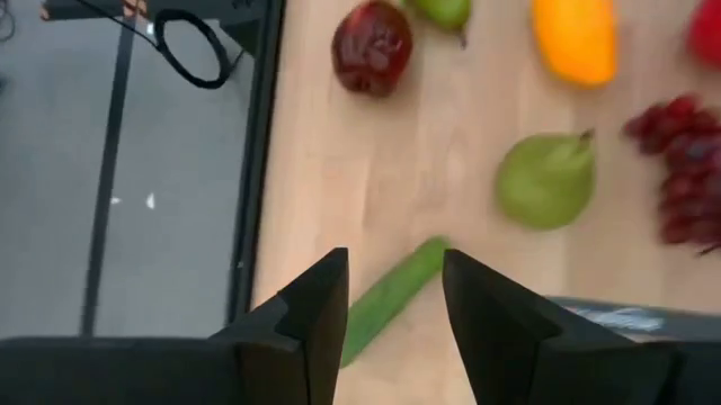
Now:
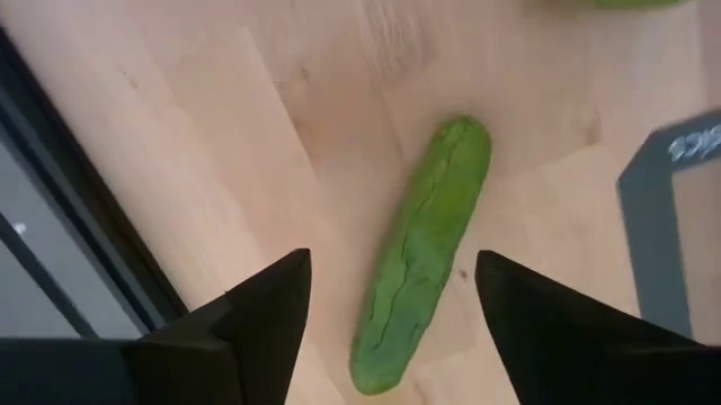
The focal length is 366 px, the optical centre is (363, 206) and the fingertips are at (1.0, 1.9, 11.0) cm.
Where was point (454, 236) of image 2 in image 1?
[411, 290]
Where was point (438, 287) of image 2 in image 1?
[393, 312]
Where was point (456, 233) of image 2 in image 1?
[410, 290]
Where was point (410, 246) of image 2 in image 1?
[388, 285]
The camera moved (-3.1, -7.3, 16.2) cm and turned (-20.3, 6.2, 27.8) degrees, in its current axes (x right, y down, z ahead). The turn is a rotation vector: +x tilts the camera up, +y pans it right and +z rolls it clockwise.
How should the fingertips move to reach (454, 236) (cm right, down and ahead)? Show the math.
Same point in image 1: (411, 290)
Lens distortion: small
Corrected for the turn = (411, 290) rotated by (20.3, -6.2, -27.8) degrees = (374, 141)
Disparity in y = 141 - 236 = -95 px
Pixels from centre = 141 - 206 = -65 px
Depth = (focal length · move down - pixels from centre · move ahead) / disparity = (366 · (-7.3) - (-65) · 16.2) / (-95) = (-2671.8 - (-1053)) / (-95) = -1618.8 / (-95) = 17.0 cm
Right of the camera = (x - centre x) · depth / focal length = (454 - 363) · 17.0 / 366 = 4.2 cm
Down from the camera = (y - centre y) · depth / focal length = (236 - 206) · 17.0 / 366 = 1.4 cm
From the fingertips = (right, down, depth) - fingertips = (4.2, 1.4, 17.0) - (1.0, 1.9, 11.0) = (3.2, -0.5, 6.0) cm
Between the fingers? no
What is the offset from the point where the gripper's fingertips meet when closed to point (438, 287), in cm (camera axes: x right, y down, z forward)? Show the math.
Same point in image 1: (393, 312)
Lens distortion: small
Corrected for the turn = (393, 312) rotated by (20.3, -6.2, -27.8) degrees = (368, 168)
Disparity in y = 168 - 287 = -119 px
Pixels from centre = 168 - 206 = -38 px
Depth = (focal length · move down - pixels from centre · move ahead) / disparity = (366 · (-7.3) - (-38) · 16.2) / (-119) = (-2671.8 - (-615.6)) / (-119) = -2056.2 / (-119) = 17.3 cm
Right of the camera = (x - centre x) · depth / focal length = (438 - 363) · 17.3 / 366 = 3.5 cm
Down from the camera = (y - centre y) · depth / focal length = (287 - 206) · 17.3 / 366 = 3.8 cm
From the fingertips = (right, down, depth) - fingertips = (3.5, 3.8, 17.3) - (1.0, 1.9, 11.0) = (2.5, 1.9, 6.3) cm
Between the fingers? no
